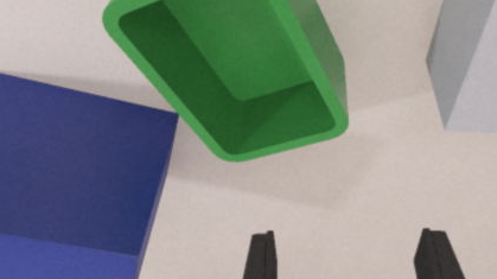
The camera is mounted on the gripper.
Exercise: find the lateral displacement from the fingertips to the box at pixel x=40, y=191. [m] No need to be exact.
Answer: 0.12 m left
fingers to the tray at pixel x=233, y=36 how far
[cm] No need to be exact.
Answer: around 12 cm
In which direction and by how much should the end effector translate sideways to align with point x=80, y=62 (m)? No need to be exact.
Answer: 0.12 m left
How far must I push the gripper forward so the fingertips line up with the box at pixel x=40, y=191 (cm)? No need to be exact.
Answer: around 5 cm
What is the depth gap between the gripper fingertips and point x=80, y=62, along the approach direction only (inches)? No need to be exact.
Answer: around 5 in
